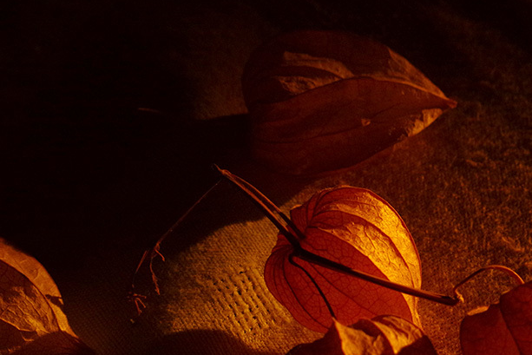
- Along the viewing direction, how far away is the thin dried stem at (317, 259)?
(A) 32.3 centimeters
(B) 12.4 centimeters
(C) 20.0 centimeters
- C
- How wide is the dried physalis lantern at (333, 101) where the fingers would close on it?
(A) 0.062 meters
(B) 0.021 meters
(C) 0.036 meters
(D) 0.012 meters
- C
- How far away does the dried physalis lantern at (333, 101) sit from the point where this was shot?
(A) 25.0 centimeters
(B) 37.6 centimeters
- A
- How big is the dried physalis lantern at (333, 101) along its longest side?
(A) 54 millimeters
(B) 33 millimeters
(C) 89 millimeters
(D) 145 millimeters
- A
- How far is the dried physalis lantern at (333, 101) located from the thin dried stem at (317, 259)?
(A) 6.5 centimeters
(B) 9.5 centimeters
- A
